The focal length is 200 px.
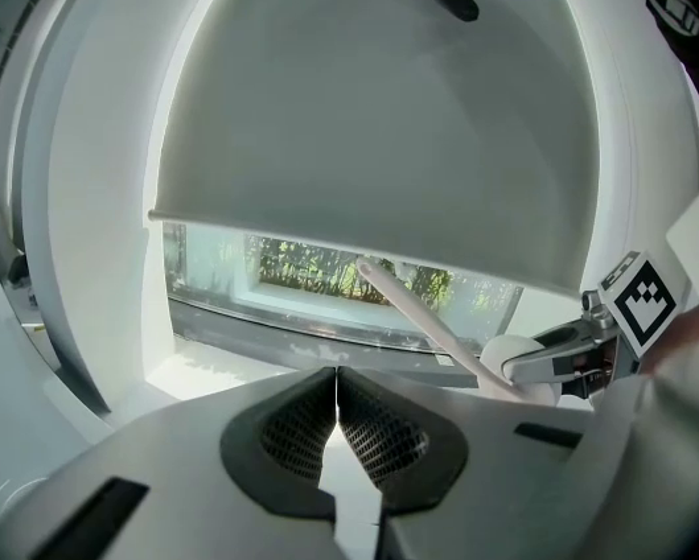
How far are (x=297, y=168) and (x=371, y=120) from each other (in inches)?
4.25

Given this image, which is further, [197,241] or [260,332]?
[197,241]

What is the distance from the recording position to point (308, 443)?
0.079 metres

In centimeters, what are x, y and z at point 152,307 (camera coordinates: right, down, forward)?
(-37.7, 5.7, 28.4)

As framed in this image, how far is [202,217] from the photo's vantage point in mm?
233

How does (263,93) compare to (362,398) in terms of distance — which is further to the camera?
(263,93)

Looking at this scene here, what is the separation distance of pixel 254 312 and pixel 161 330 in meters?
0.243

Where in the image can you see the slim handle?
(423, 320)

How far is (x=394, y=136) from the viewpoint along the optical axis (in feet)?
0.677

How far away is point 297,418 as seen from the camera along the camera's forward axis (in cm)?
7.3

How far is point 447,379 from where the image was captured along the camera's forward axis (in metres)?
0.447

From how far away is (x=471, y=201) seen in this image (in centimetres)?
22.7

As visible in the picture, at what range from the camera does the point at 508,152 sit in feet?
0.668

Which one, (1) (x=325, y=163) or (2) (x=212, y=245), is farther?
(2) (x=212, y=245)

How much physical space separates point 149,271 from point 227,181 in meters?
0.239

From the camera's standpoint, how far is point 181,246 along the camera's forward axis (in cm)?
55.4

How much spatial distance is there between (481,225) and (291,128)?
10.81 inches

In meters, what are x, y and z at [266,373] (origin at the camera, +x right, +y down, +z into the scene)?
(-0.183, 0.210, 0.402)
